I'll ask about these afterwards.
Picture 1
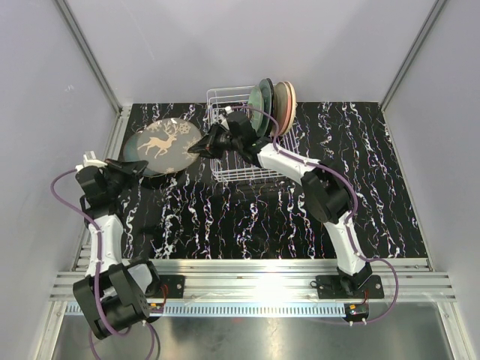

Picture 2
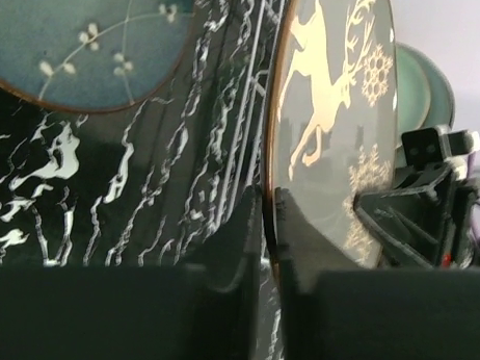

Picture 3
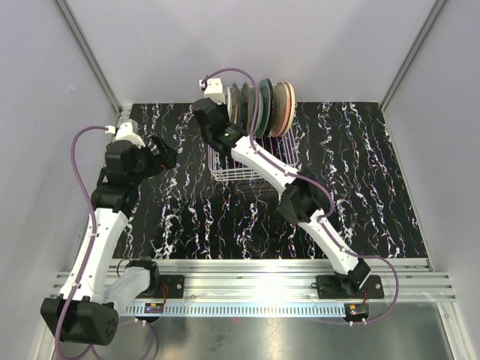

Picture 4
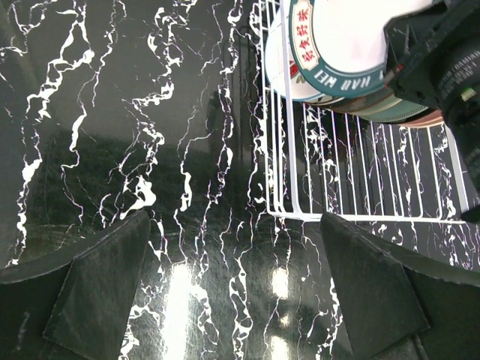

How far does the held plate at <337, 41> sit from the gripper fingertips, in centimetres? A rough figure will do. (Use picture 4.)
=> Something like 28 centimetres.
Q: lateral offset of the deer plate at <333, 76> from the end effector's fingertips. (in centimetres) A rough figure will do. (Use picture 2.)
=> Just about 3 centimetres right.
